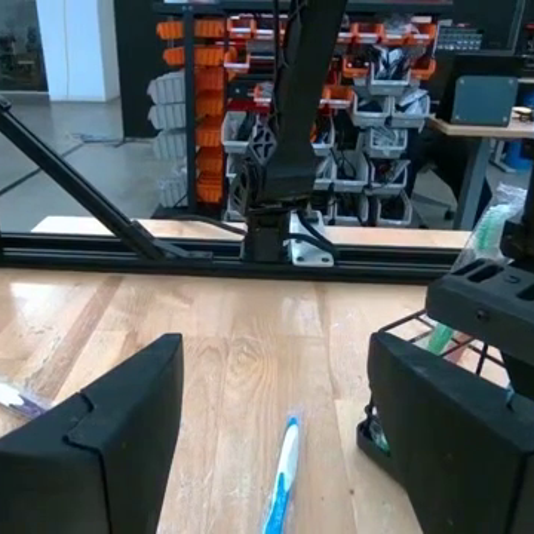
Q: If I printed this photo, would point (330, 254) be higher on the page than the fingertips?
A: Yes.
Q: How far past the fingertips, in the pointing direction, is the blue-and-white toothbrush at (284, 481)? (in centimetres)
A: About 15.4 cm along the axis.
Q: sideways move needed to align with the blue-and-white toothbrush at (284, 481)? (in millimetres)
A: 25 mm right to line up with the blue-and-white toothbrush at (284, 481).
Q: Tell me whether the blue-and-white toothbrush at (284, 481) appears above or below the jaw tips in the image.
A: The blue-and-white toothbrush at (284, 481) appears below the jaw tips in the image.
